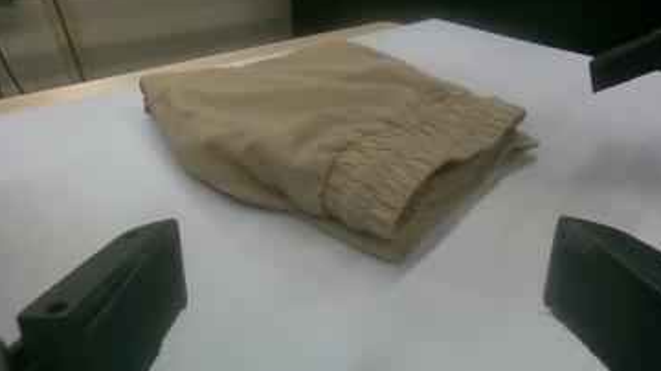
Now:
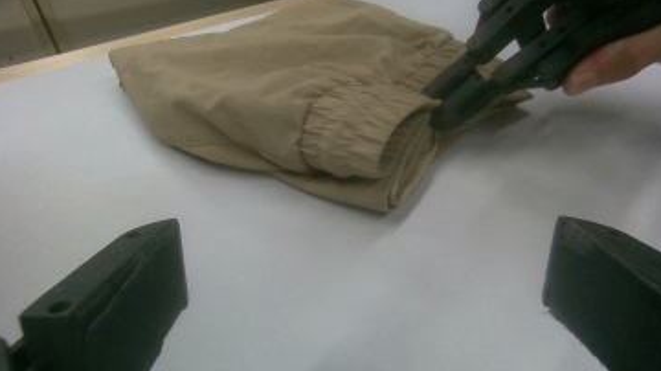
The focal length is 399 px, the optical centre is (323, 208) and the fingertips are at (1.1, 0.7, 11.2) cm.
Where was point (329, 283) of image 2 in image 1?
[340, 319]
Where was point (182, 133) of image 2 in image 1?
[211, 171]
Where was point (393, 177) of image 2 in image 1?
[408, 237]
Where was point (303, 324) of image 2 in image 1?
[311, 352]
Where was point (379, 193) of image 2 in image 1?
[393, 249]
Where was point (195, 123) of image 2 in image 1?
[224, 163]
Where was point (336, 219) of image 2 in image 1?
[351, 261]
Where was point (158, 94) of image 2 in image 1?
[191, 133]
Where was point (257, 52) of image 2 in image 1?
[287, 96]
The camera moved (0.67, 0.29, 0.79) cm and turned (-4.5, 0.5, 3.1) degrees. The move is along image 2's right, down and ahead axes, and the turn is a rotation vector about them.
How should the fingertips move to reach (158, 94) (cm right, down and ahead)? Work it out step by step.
Match in image 1: (191, 133)
Lens distortion: small, but there's too little parallax to triangulate reliably
Depth ≈ 25.4 cm
Right of the camera = (x - centre x) * depth / focal length = (158 - 323) * 25.4 / 399 = -10.5 cm
Down from the camera = (y - centre y) * depth / focal length = (94 - 208) * 25.4 / 399 = -7.3 cm
Offset = (right, down, depth) - fingertips = (-10.5, -7.3, 25.4) - (1.1, 0.7, 11.2) = (-11.6, -8.0, 14.2) cm
Between the fingers? no
